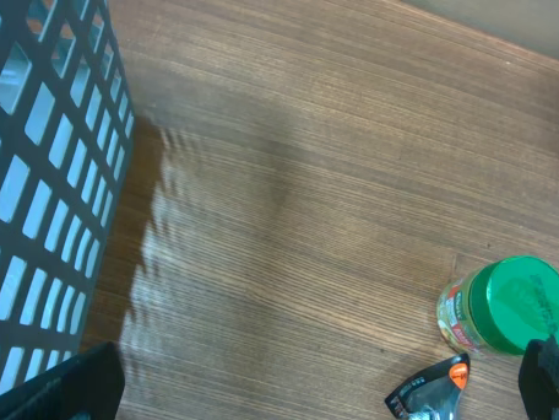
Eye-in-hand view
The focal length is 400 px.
The left/right gap between the gripper fingers and the blue-grey basket at [32, 116] measures 12 cm to the left.
The forward offset of the blue-grey basket at [32, 116] from the gripper's fingertips along the gripper's pointing direction is 10 cm.
The vertical component of the blue-grey basket at [32, 116]'s offset from the gripper axis, in the wrist image, is 4 cm up.
